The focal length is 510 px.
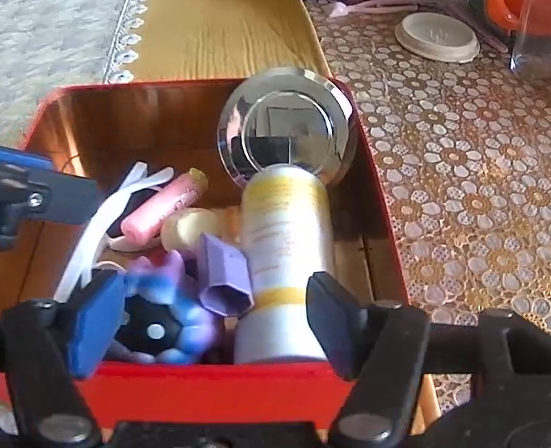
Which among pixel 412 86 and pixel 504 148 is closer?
pixel 504 148

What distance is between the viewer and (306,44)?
0.425m

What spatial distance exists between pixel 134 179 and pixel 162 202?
0.099 ft

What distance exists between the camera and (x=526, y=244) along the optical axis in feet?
0.938

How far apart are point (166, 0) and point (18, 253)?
37.6cm

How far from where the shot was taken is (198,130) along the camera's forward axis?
0.311 meters

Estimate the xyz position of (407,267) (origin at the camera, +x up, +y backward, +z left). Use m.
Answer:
(-0.025, -0.278, -0.074)

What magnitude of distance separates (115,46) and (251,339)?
352 mm

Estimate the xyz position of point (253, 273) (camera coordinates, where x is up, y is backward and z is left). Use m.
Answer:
(-0.021, -0.213, 0.009)

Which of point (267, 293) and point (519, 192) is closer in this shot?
point (267, 293)

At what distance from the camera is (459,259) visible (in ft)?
0.922

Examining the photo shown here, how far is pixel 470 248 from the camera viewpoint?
286 mm

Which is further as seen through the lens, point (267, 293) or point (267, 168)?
point (267, 168)

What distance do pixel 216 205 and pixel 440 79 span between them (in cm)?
23.4

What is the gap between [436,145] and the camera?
347mm

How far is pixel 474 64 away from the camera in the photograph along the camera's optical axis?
0.423 meters

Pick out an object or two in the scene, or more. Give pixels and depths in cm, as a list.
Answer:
- pink tube [163, 210]: 26.3 cm
- white-and-yellow bottle [286, 244]: 21.8 cm
- chrome round button [286, 124]: 26.4 cm
- red tin box [214, 387]: 17.0 cm
- blue-purple toy [173, 319]: 19.2 cm

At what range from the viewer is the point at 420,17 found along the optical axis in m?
0.461
